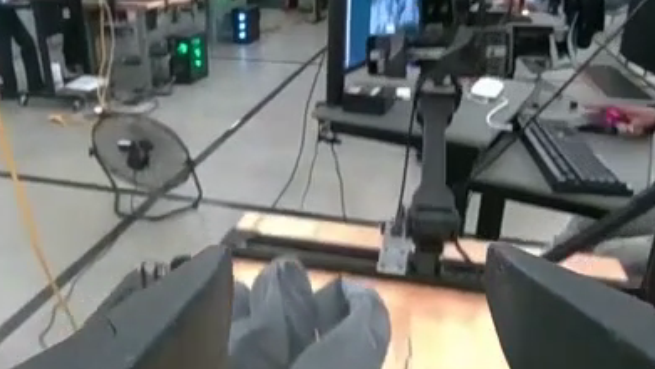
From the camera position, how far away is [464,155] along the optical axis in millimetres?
1236

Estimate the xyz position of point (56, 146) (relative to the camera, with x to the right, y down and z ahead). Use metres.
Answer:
(-1.978, -0.274, 3.844)

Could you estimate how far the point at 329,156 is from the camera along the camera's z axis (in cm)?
384.4

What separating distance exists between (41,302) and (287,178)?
1.648 m

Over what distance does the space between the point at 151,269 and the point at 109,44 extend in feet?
13.247

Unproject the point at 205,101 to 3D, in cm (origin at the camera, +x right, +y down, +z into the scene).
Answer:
(-114.2, -77.2, 498.6)

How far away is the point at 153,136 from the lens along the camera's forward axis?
112.90 inches

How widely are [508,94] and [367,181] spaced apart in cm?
191.7

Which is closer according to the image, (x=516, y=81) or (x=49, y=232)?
(x=516, y=81)

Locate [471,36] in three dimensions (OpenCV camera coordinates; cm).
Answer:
(17.4, -18.0, 66.1)

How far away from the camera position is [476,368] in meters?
0.793

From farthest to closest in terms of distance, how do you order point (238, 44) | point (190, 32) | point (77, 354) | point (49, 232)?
point (238, 44) > point (190, 32) > point (49, 232) > point (77, 354)

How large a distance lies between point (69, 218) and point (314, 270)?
2371mm

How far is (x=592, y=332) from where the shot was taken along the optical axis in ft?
0.242

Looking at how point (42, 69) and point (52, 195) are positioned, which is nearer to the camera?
point (52, 195)

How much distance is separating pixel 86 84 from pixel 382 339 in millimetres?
4813

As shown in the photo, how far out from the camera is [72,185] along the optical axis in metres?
3.290

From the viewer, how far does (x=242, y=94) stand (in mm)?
5198

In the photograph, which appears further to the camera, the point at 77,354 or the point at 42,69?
the point at 42,69

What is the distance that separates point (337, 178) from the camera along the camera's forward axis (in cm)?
348.1

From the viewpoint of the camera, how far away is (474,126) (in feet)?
4.321

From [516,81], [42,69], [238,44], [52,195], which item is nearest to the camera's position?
[516,81]
